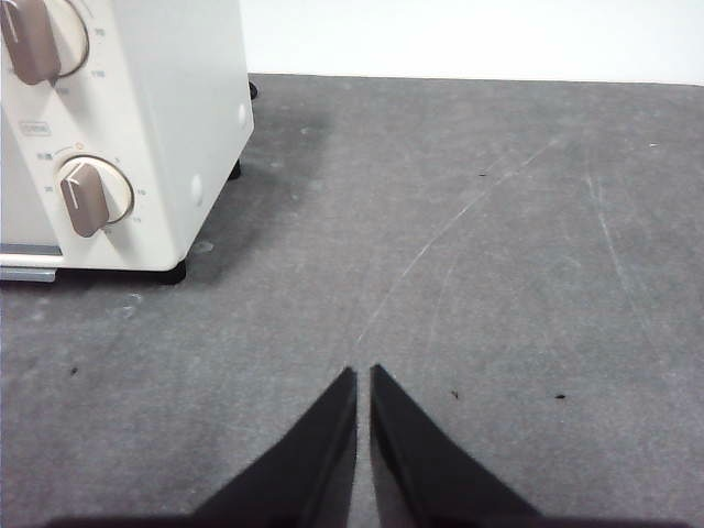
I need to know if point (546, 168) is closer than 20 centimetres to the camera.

No.

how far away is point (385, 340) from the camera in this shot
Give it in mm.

276 millimetres from the camera.

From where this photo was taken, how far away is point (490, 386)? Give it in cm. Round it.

About 25 centimetres.

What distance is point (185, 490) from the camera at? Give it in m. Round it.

About 0.21 metres from the camera.

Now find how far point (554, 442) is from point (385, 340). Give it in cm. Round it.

Just about 10 centimetres.

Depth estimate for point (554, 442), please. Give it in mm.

Its depth is about 225 millimetres.

